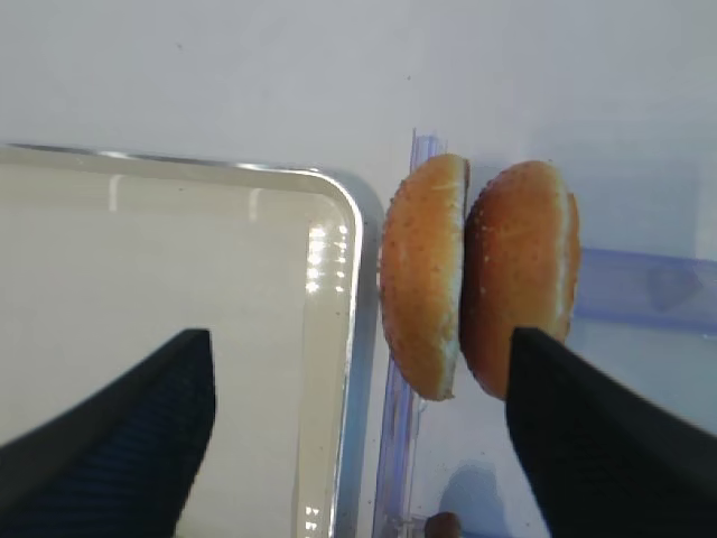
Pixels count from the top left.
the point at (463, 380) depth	27.8 cm
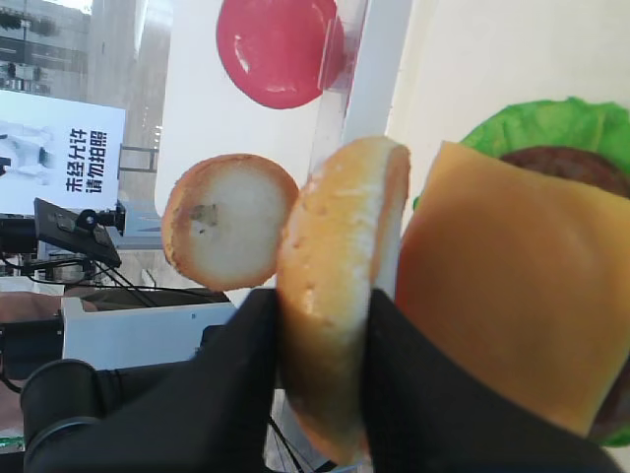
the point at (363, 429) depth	11.1 cm
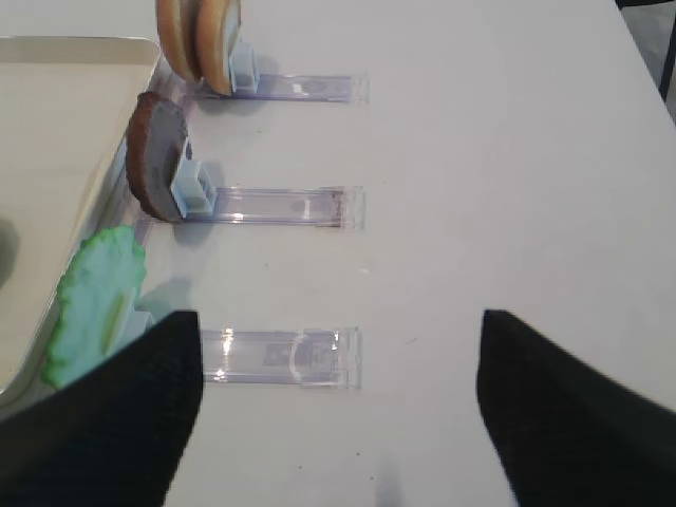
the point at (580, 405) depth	7.8 cm
